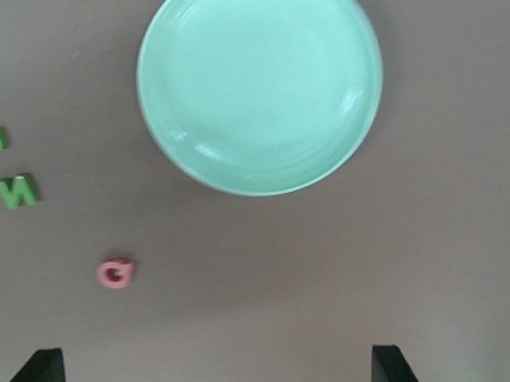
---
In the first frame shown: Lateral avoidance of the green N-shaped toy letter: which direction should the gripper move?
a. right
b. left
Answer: a
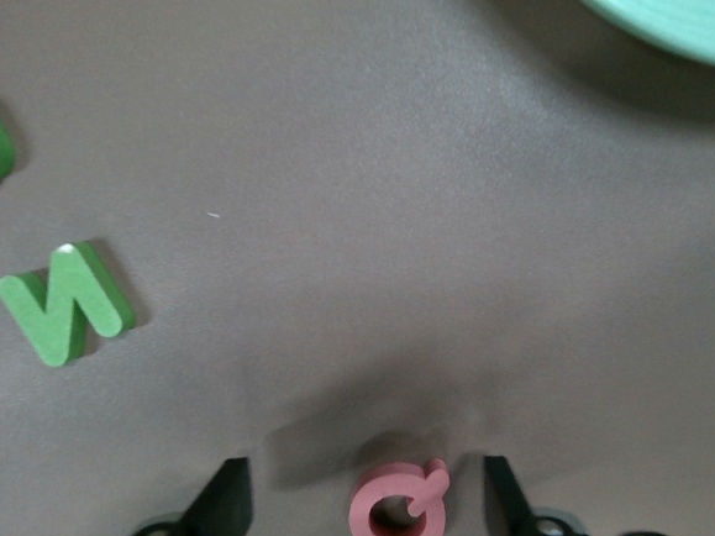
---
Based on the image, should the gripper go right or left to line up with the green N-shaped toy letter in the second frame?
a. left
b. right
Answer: a
